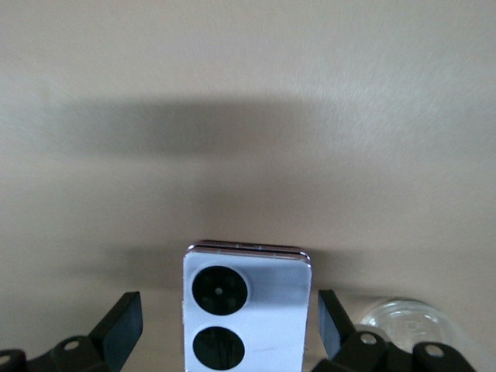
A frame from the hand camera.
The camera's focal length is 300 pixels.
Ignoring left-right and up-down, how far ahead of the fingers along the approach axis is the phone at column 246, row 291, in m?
approx. 0.012 m
